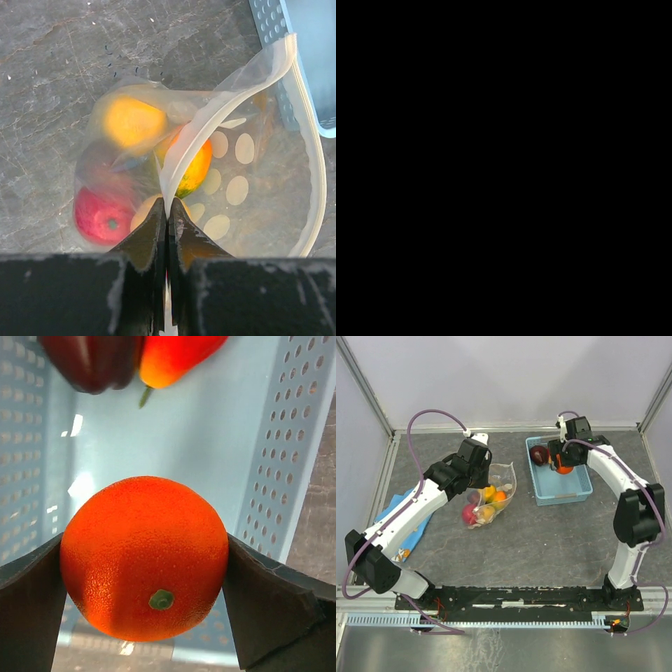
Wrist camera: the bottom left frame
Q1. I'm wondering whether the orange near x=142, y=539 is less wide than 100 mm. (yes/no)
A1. Yes.

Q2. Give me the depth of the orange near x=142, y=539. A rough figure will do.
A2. 101 mm.

